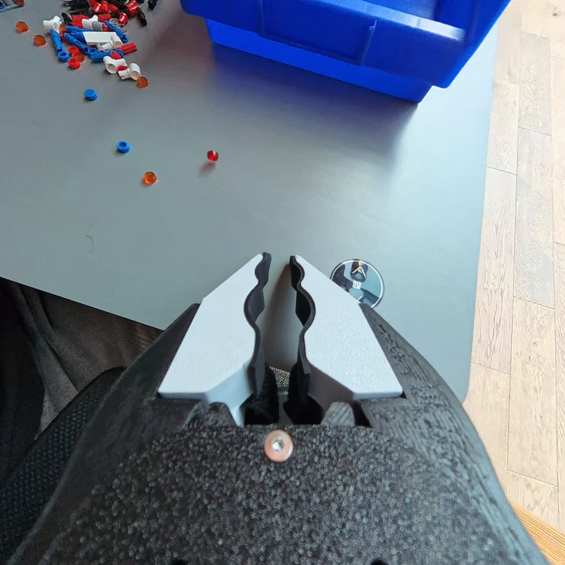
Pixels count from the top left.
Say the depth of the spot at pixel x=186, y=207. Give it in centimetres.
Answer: 16.3 centimetres
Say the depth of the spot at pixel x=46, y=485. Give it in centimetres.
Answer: 14.9 centimetres
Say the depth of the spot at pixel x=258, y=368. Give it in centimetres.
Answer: 7.4 centimetres
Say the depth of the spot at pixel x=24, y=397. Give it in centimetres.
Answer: 22.5 centimetres
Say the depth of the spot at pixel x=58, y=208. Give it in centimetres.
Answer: 15.8 centimetres
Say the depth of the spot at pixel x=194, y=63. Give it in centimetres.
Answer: 20.0 centimetres
